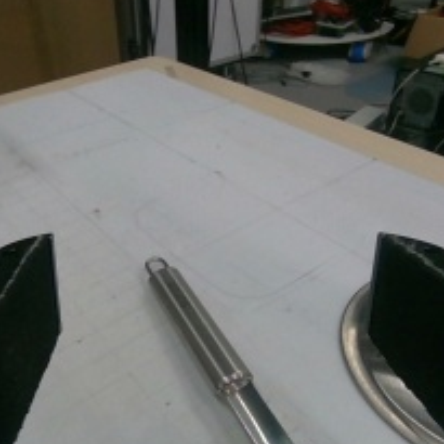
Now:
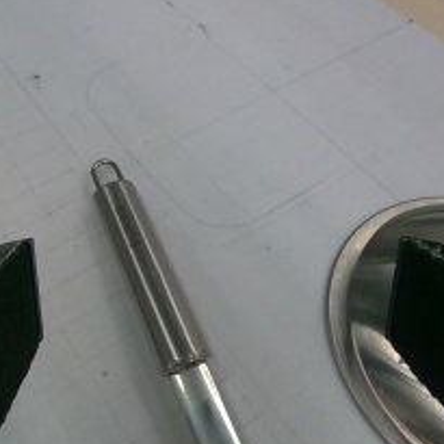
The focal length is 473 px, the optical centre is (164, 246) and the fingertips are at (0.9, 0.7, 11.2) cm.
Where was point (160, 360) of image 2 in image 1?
[212, 382]
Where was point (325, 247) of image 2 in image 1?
[334, 307]
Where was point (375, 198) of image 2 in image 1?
[368, 272]
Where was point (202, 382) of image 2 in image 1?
[250, 396]
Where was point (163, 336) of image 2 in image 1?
[212, 364]
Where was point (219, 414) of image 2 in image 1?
[268, 417]
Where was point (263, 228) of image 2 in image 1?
[283, 297]
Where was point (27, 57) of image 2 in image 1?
[88, 199]
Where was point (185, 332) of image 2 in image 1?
[229, 359]
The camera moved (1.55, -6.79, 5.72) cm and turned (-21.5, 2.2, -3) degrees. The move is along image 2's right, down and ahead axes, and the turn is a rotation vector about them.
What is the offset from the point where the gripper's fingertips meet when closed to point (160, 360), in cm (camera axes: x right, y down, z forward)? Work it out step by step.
Same point in image 1: (212, 382)
Lens distortion: small
Without the rotation = (212, 382) rotated by (21.5, -2.2, 3) degrees = (190, 202)
Parallax in y = 202 - 360 = -158 px
Pixels from centre = 202 - 246 = -44 px
Depth = (focal length * move down - pixels from centre * move ahead) / parallax = (473 * (-6.79) - (-44) * 5.72) / (-158) = (-3211.67 - (-251.68)) / (-158) = -2959.99 / (-158) = 18.7 cm
Right of the camera = (x - centre x) * depth / focal length = (160 - 164) * 18.7 / 473 = -0.2 cm
Down from the camera = (y - centre y) * depth / focal length = (360 - 246) * 18.7 / 473 = 4.5 cm
Offset = (right, down, depth) - fingertips = (-0.2, 4.5, 18.7) - (0.9, 0.7, 11.2) = (-1.1, 3.8, 7.5) cm
Between the fingers? no
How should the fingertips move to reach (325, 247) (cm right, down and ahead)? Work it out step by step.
Same point in image 1: (334, 307)
Lens distortion: small
Without the rotation = (334, 307) rotated by (21.5, -2.2, 3) degrees = (318, 136)
Parallax in y = 136 - 247 = -111 px
Pixels from centre = 136 - 246 = -110 px
Depth = (focal length * move down - pixels from centre * move ahead) / parallax = (473 * (-6.79) - (-110) * 5.72) / (-111) = (-3211.67 - (-629.2)) / (-111) = -2582.47 / (-111) = 23.3 cm
Right of the camera = (x - centre x) * depth / focal length = (325 - 164) * 23.3 / 473 = 7.9 cm
Down from the camera = (y - centre y) * depth / focal length = (247 - 246) * 23.3 / 473 = 0.0 cm
Offset = (right, down, depth) - fingertips = (7.9, 0.0, 23.3) - (0.9, 0.7, 11.2) = (7.0, -0.7, 12.1) cm
Between the fingers? no
